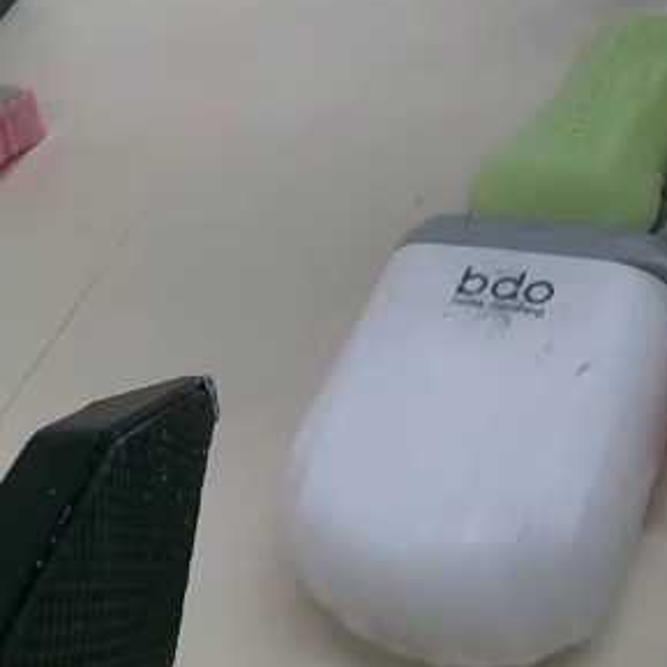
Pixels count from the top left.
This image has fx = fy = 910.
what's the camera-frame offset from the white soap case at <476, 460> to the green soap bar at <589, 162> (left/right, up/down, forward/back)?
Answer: 28 millimeters to the right / 63 millimeters up / 57 millimeters forward
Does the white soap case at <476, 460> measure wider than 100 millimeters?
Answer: no
